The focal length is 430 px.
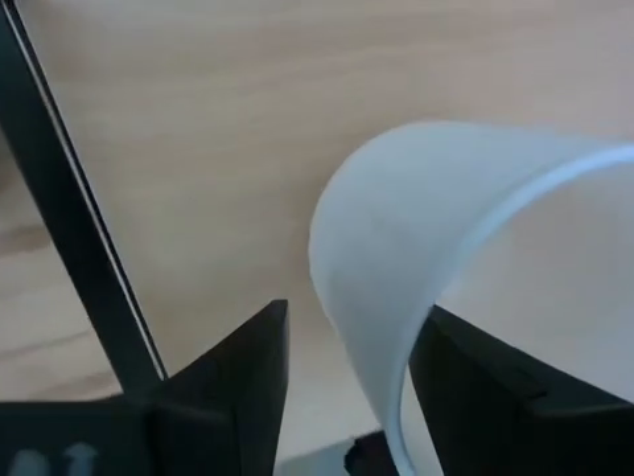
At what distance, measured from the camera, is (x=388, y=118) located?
0.504 ft

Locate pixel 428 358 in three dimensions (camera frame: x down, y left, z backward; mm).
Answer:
(25, -23, -89)

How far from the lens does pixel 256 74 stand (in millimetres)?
139

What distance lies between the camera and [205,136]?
14.1 cm

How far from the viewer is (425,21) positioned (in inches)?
5.71

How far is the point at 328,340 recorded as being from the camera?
18.4 centimetres

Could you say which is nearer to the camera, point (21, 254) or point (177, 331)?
point (177, 331)

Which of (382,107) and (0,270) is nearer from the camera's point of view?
(382,107)

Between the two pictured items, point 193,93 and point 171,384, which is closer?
point 171,384

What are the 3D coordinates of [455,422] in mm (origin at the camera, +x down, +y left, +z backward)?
(34, -25, -78)

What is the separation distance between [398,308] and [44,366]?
0.326 m

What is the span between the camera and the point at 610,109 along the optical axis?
0.173 metres

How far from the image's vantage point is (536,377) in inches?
2.57

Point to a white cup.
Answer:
(333, 265)

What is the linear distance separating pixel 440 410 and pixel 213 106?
111 mm

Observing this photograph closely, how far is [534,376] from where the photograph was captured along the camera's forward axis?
66 mm

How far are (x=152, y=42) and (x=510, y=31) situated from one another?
0.122 m
